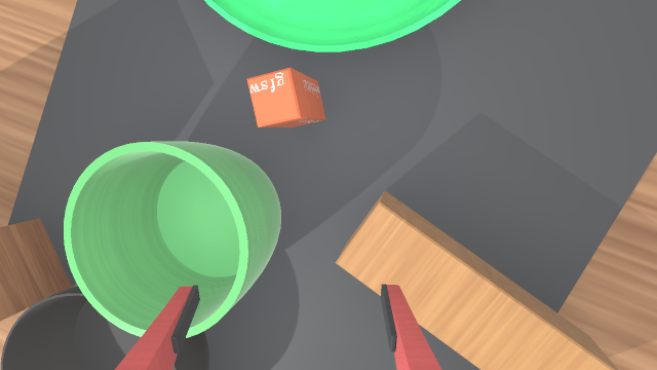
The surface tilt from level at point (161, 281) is 84 degrees.
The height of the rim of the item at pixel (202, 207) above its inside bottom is 5.4 cm.
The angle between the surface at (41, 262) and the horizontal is 90 degrees.
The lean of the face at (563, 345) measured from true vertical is 90 degrees.
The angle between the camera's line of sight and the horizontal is 77 degrees.
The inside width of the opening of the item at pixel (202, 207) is 7.1 cm.
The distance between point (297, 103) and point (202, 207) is 8.9 cm.
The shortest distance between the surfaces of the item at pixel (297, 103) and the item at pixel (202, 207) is 2.1 cm.
